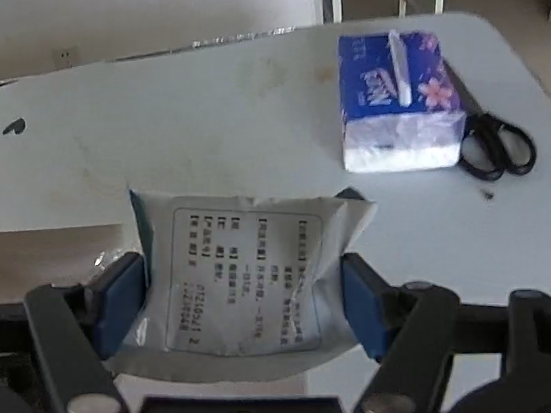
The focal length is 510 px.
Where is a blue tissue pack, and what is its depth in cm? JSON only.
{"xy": [401, 110], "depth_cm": 34.0}
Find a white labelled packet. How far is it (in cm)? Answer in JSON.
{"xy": [243, 299], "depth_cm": 12.1}
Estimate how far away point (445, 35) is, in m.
0.50
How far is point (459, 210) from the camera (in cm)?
33.3
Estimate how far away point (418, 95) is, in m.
0.35
